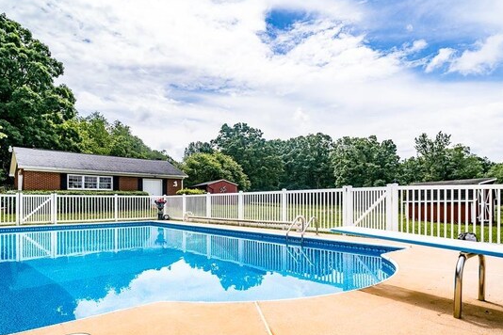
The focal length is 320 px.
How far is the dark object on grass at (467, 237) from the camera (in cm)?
430.9
